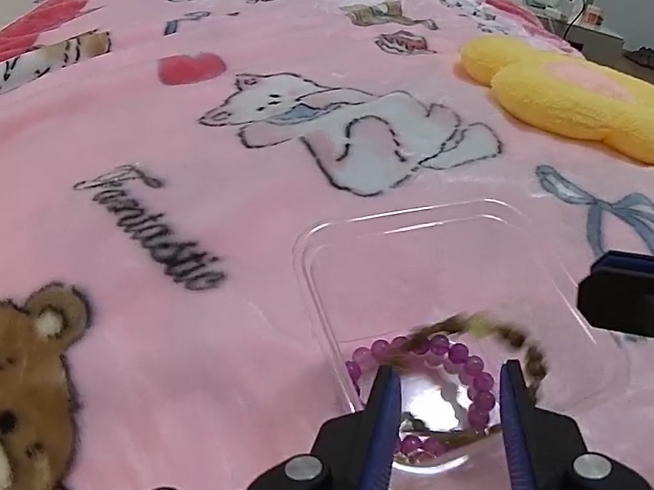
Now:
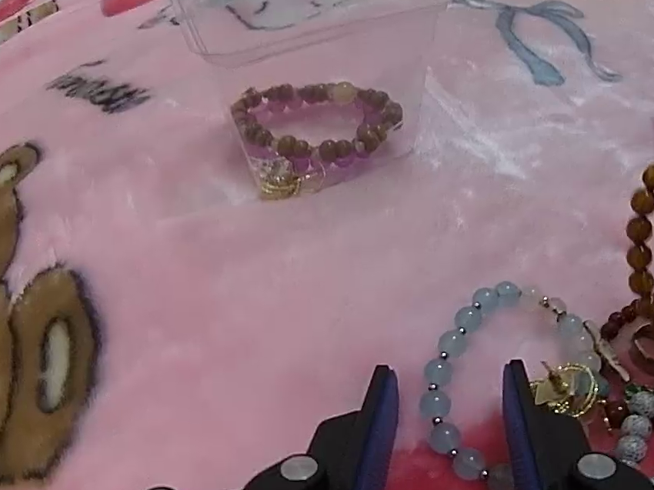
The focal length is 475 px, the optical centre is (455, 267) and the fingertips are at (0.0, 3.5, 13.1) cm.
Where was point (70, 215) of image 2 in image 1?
[145, 443]
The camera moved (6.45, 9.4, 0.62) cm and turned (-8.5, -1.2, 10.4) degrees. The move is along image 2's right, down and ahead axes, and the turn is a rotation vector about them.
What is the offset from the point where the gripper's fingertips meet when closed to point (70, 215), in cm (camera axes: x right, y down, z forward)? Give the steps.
In image 1: (145, 443)
Lens distortion: too large to triangulate
Estimated depth: about 16.1 cm
Right of the camera: about -17.4 cm
Down from the camera: about -2.4 cm
Offset = (right, down, depth) - fingertips = (-17.4, -2.4, 16.1) - (0.0, 3.5, 13.1) = (-17.4, -5.9, 3.0) cm
Is that point where the fingertips would close? no
